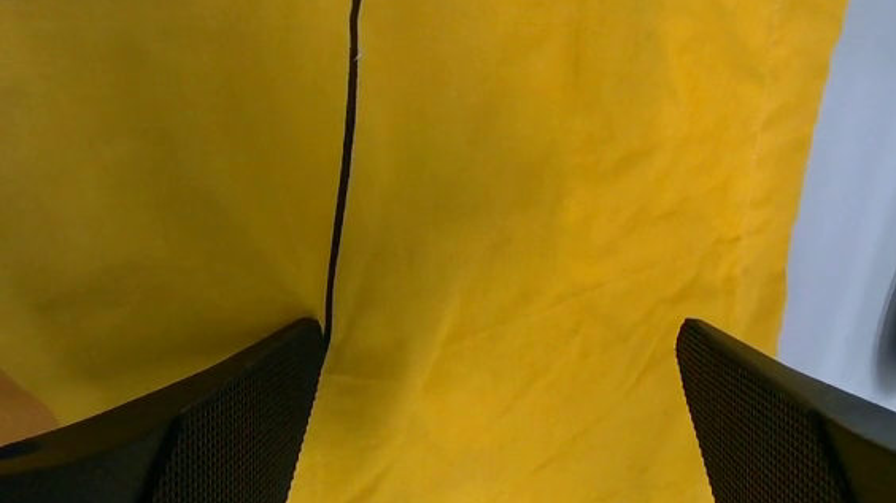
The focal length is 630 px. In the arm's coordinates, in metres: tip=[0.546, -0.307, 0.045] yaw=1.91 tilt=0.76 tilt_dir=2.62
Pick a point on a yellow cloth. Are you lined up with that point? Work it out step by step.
Yellow cloth: at (594, 45)
Spot straight below the gripper: (455, 301)
Gap right in the image: about 0.043 m
Gap up in the image: about 0.062 m
Image right, in the arm's axes = (cos(yaw), sin(yaw)) = (cos(1.91), sin(1.91)) = (-0.333, 0.943)
Image up, in the arm's axes = (-sin(yaw), cos(yaw)) = (-0.943, -0.333)
Move = gap right * image right + gap up * image up = 0.043 * (-0.333, 0.943) + 0.062 * (-0.943, -0.333) = (-0.073, 0.020) m
New position = tip + move = (0.546, -0.307) + (-0.073, 0.020) = (0.473, -0.287) m
Length of the move = sqrt((-0.073)^2 + 0.020^2) = 0.076 m
Lined up (within 0.02 m)? 0.076 >= 0.02, so no
